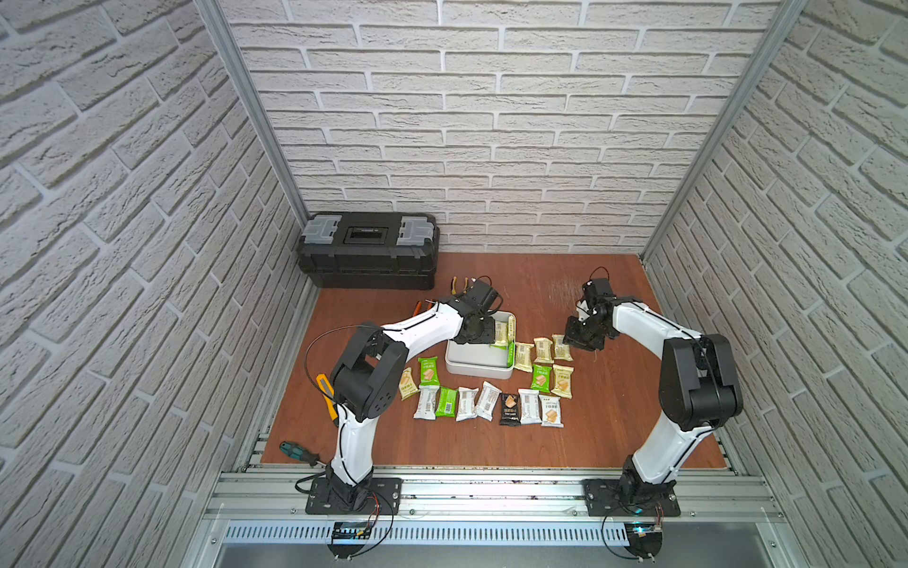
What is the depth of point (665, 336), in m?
0.555
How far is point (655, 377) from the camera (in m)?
0.945
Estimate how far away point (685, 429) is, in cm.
51.5
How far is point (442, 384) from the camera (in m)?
0.924
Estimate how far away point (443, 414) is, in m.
0.867
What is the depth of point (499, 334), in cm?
98.4
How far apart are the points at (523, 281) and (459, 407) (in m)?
0.482
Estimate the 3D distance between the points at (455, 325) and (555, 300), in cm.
53.5
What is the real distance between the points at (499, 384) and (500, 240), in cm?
53.0
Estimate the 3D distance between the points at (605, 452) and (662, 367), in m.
0.397
